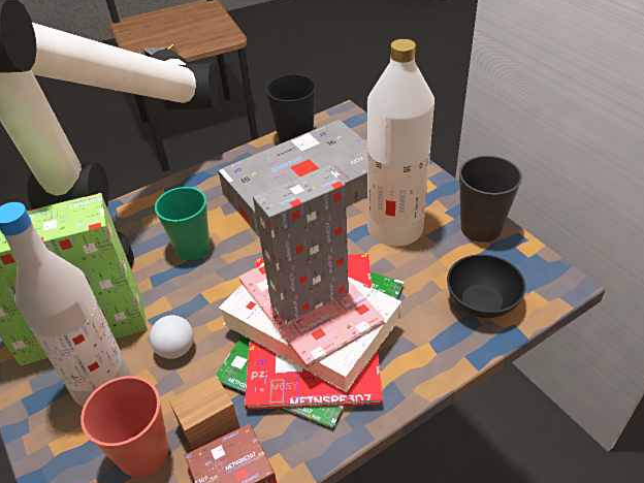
The segment joining point (111,4) and the cup located at (485,206) has a length of 2007 mm.
The segment joining the box located at (303,243) and the bottle located at (60,309) has a length of 271 mm.
The segment joining point (72,192) and point (380,420) has a length of 492 mm.
The segment joining point (485,213) and point (165,360) has a length of 494 mm.
The segment joining point (307,340) and point (491,69) has a length of 872 mm.
